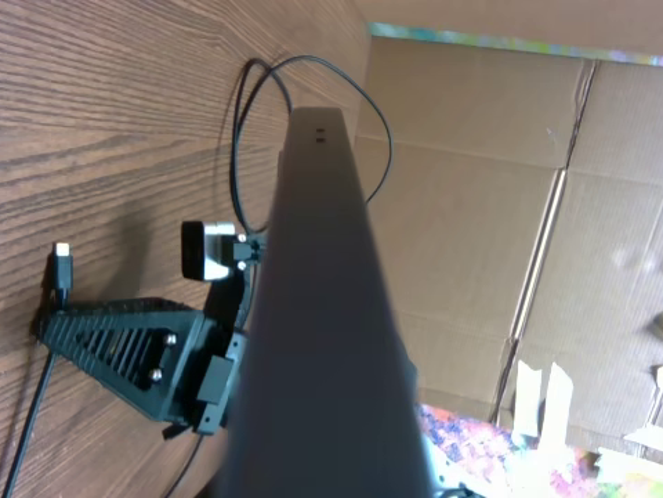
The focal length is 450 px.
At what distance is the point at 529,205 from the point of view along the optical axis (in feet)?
3.160

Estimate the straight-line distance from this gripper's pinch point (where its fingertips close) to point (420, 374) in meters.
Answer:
1.055

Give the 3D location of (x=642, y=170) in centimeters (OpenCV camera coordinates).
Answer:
(61.6, -15.4, 90.1)

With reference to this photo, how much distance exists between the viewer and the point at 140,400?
0.245 metres

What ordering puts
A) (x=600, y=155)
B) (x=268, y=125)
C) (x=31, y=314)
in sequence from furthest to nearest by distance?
1. (x=600, y=155)
2. (x=268, y=125)
3. (x=31, y=314)

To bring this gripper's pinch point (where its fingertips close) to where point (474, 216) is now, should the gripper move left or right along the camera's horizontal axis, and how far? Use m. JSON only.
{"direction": "right", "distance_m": 0.316}

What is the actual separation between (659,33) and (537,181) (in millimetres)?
312

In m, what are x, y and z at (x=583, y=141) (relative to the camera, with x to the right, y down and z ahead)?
(0.508, -0.216, 0.917)

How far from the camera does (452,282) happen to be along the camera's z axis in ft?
3.381

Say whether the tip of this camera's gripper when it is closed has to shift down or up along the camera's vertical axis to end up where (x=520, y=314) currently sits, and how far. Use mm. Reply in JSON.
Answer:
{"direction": "down", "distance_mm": 112}

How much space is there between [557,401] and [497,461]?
0.687 feet

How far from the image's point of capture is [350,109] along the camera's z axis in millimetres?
907

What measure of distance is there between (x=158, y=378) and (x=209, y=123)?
23.9cm

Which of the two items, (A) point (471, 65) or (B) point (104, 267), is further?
(A) point (471, 65)

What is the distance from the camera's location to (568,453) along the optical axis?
41.03 inches

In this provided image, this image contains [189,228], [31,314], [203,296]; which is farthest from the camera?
[203,296]

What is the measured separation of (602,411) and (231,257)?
1038mm

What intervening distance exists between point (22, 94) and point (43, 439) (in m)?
0.212

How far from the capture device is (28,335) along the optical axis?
0.830 feet

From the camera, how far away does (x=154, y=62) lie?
311 mm

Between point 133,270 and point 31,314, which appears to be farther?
point 133,270

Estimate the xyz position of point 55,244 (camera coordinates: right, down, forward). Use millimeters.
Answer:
(-163, -3, 259)

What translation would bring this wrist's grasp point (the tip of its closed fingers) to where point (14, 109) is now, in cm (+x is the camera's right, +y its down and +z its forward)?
(-15.5, -10.3, 12.3)

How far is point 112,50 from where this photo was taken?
0.894 feet

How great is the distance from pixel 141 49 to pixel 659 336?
1.088 metres

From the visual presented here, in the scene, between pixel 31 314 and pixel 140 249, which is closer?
pixel 31 314

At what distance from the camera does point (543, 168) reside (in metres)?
0.943
